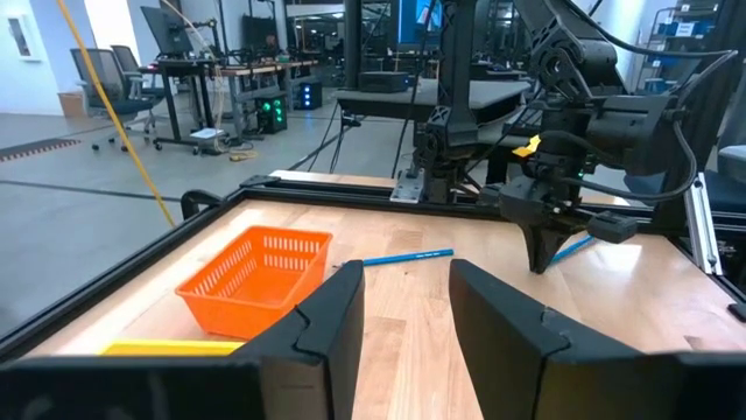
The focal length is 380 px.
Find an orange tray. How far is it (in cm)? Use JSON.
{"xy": [260, 278], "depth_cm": 47.3}
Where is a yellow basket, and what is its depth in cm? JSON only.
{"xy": [180, 345], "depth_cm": 29.4}
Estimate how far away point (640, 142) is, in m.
0.349
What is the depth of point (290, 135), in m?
4.771
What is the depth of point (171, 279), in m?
0.475
